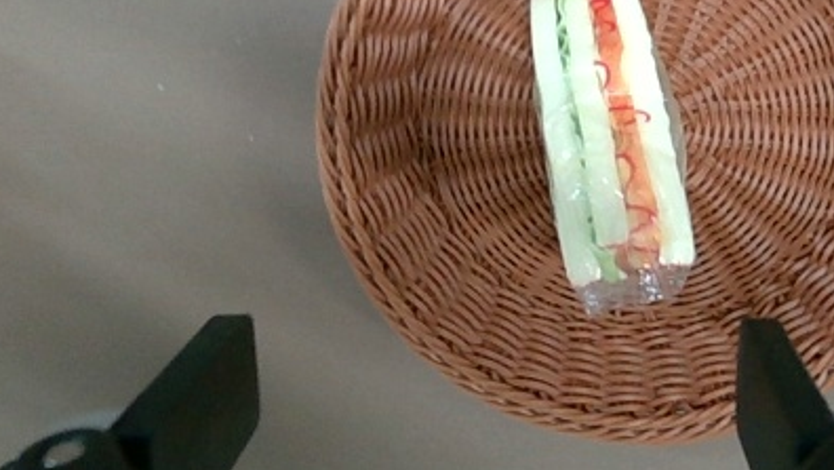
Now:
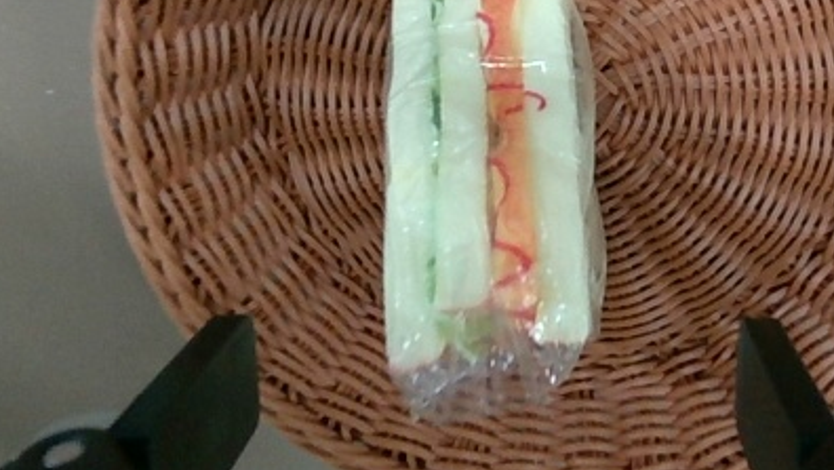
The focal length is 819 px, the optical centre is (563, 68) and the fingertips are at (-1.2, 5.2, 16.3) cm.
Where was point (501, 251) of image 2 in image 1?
[633, 210]
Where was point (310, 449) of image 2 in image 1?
[469, 390]
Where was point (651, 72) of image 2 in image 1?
[705, 100]
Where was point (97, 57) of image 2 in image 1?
[320, 102]
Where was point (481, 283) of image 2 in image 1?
[624, 229]
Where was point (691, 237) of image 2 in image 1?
[737, 221]
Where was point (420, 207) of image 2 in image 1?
[577, 186]
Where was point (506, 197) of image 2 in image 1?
[633, 176]
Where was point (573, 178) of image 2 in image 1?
[674, 162]
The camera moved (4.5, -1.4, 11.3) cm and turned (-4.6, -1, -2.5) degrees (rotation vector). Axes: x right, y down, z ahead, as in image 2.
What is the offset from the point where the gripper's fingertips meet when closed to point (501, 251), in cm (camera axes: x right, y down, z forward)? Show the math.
Match in image 1: (633, 210)
Lens distortion: small
Corrected for the turn = (633, 210) rotated by (4.6, 1, 2.5) degrees = (642, 146)
Shift in x = 642 - 501 = 141 px
Pixels from centre = 642 - 563 = 79 px
Depth = (focal length * move right - pixels from centre * move ahead) / shift = (819 * 4.5 - 79 * 11.3) / 141 = (3685.5 - 892.7) / 141 = 2792.8 / 141 = 19.8 cm
Right of the camera = (x - centre x) * depth / focal length = (501 - 563) * 19.8 / 819 = -1.5 cm
Down from the camera = (y - centre y) * depth / focal length = (251 - 68) * 19.8 / 819 = 4.4 cm
Offset = (right, down, depth) - fingertips = (-1.5, 4.4, 19.8) - (-1.2, 5.2, 16.3) = (-0.3, -0.8, 3.5) cm
Is that point where the fingertips would close? no
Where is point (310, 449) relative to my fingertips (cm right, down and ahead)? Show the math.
Match in image 1: (469, 390)
Lens distortion: small
Corrected for the turn = (469, 390) rotated by (4.6, 1, 2.5) degrees = (474, 312)
Shift in x = 474 - 310 = 164 px
Pixels from centre = 474 - 563 = -89 px
Depth = (focal length * move right - pixels from centre * move ahead) / shift = (819 * 4.5 - (-89) * 11.3) / 164 = (3685.5 - (-1005.7)) / 164 = 4691.2 / 164 = 28.6 cm
Right of the camera: about -8.9 cm
Down from the camera: about 13.5 cm
Offset = (right, down, depth) - fingertips = (-8.9, 13.5, 28.6) - (-1.2, 5.2, 16.3) = (-7.7, 8.3, 12.3) cm
Is that point where the fingertips would close? no
